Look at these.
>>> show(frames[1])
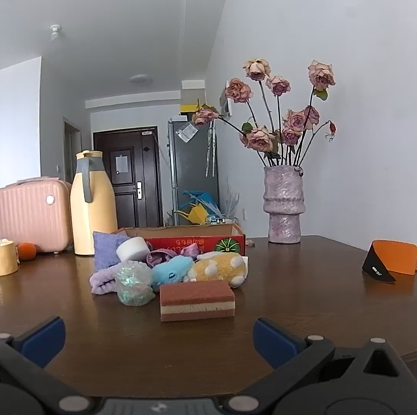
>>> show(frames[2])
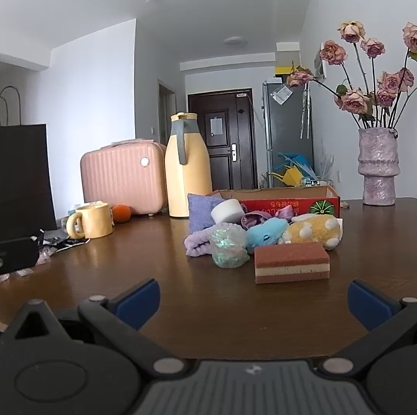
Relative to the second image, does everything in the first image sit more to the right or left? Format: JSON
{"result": "left"}
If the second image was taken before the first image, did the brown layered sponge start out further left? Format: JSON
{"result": "no"}
